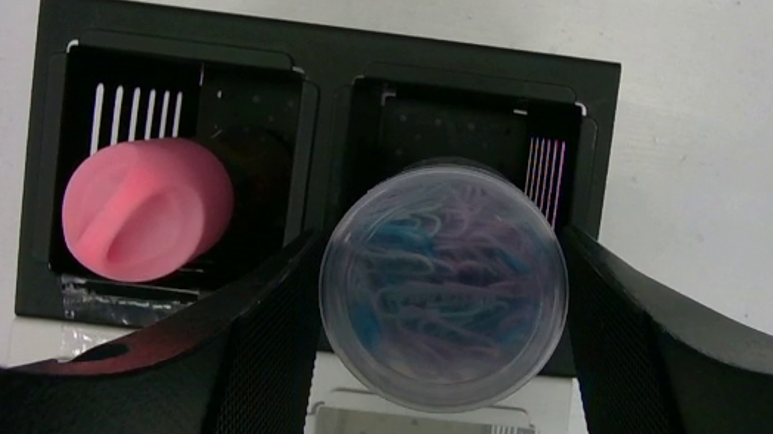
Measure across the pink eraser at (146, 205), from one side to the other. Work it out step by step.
True span ≈ 4.1 cm
Opposite edges: (141, 141), (153, 279)
Apparent span = √((153 − 141)² + (279 − 141)²) = 139 px
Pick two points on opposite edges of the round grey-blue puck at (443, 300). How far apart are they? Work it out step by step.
True span ≈ 6.1 cm
Opposite edges: (443, 164), (443, 411)
Apparent span = 411 − 164 = 247 px
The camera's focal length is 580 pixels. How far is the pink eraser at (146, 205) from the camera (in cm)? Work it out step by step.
Depth = focal length × true span ÷ apparent span = 580 × 4.1 ÷ 139 = 17.1 cm
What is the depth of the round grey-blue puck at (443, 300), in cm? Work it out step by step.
Depth = focal length × true span ÷ apparent span = 580 × 6.1 ÷ 247 = 14.3 cm
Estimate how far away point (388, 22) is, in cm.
31.2
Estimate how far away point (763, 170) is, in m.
0.325
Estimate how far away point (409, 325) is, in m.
0.144
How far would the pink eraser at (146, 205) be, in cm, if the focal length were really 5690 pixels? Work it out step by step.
Depth = focal length × true span ÷ apparent span = 5690 × 4.1 ÷ 139 = 167.8 cm
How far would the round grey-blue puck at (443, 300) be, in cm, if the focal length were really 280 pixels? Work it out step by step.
Depth = focal length × true span ÷ apparent span = 280 × 6.1 ÷ 247 = 6.9 cm
